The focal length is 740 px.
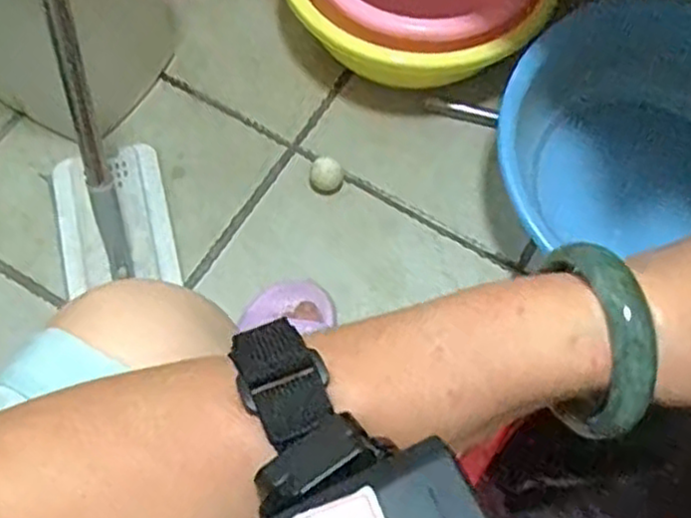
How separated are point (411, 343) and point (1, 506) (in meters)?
0.127

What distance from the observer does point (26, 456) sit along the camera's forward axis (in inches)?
8.39

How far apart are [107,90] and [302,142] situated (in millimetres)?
230

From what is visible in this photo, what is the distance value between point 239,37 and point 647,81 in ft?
1.631

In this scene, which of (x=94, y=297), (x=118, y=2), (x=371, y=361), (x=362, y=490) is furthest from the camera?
(x=118, y=2)

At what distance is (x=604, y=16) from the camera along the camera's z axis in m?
0.834

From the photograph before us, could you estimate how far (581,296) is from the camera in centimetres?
24.4

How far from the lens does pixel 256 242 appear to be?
84.0 cm

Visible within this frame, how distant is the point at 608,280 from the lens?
0.803 ft

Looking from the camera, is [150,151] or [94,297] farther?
[150,151]

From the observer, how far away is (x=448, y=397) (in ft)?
0.758

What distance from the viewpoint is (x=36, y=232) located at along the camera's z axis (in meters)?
0.831

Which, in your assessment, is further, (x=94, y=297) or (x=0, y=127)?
(x=0, y=127)

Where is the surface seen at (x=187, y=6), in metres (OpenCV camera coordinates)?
(-0.204, -0.326, 0.959)

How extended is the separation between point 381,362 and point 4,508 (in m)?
0.116

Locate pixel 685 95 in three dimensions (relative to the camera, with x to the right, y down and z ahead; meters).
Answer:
(0.394, -0.190, 0.860)

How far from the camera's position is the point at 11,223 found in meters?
0.832

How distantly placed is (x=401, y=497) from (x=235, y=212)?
0.671 m

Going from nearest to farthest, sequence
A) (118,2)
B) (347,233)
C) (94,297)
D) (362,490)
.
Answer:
(362,490) < (94,297) < (118,2) < (347,233)

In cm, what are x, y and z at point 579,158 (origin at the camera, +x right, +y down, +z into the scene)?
(28.0, -11.9, 88.5)

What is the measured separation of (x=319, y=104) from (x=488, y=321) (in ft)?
2.335

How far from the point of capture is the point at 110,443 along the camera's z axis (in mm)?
218

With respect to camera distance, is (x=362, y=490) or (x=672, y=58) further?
(x=672, y=58)
